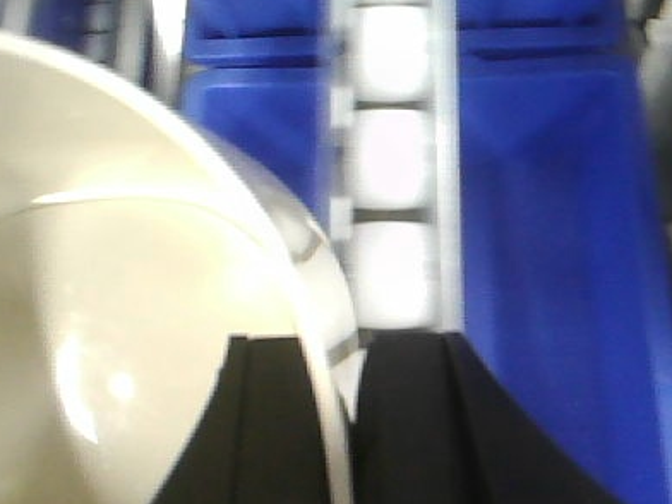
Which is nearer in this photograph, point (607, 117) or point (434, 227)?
point (434, 227)

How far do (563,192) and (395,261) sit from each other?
56.0 cm

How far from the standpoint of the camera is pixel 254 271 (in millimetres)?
179

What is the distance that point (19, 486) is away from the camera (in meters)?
0.179

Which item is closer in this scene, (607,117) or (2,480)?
(2,480)

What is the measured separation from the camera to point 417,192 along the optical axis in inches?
9.75

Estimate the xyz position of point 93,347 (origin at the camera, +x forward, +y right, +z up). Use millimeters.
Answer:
(181, -50, -19)

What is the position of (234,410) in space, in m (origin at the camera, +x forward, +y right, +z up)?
(0.100, -0.012, -0.018)

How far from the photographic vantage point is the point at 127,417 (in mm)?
180

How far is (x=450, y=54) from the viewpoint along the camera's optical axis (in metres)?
0.257

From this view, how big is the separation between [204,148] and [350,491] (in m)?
0.047

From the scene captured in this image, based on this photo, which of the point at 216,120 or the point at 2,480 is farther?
the point at 216,120

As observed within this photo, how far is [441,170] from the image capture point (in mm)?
251

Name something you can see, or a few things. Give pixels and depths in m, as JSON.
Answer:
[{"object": "white bin", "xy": [21, 348], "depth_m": 0.181}]

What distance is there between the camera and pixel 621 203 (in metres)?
0.652

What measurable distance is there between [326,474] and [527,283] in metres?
0.694

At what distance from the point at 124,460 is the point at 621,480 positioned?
56.7 centimetres

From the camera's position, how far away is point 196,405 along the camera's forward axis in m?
0.179
